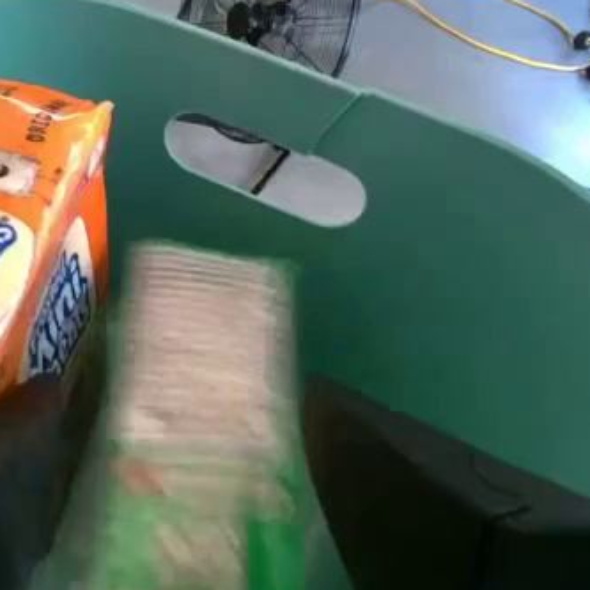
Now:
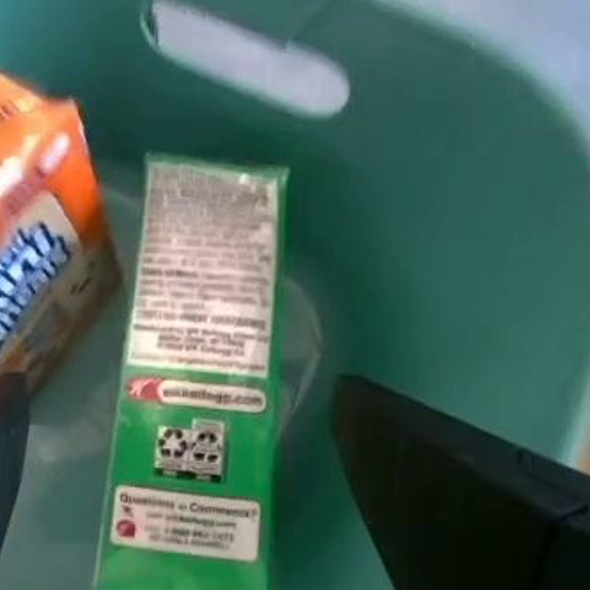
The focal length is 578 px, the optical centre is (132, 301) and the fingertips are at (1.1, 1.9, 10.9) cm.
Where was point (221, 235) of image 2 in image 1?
[230, 317]
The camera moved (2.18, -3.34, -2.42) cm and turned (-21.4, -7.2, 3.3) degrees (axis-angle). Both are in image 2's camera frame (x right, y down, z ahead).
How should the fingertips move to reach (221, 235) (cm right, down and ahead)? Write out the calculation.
Match in image 1: (230, 317)
Lens distortion: small
Without the rotation = (230, 317) rotated by (21.4, 7.2, -3.3) degrees = (311, 81)
Disparity in y = 81 - 235 = -154 px
Pixels from centre = 81 - 301 = -220 px
Depth = (focal length · move down - pixels from centre · move ahead) / disparity = (578 · (-3.34) - (-220) · (-2.42)) / (-154) = (-1930.52 - 532.4) / (-154) = -2462.92 / (-154) = 16.0 cm
Right of the camera = (x - centre x) · depth / focal length = (221 - 132) · 16.0 / 578 = 2.5 cm
Down from the camera = (y - centre y) · depth / focal length = (235 - 301) · 16.0 / 578 = -1.8 cm
From the fingertips = (right, down, depth) - fingertips = (2.5, -1.8, 16.0) - (1.1, 1.9, 10.9) = (1.4, -3.7, 5.1) cm
Would closing now pinch that exact spot? no
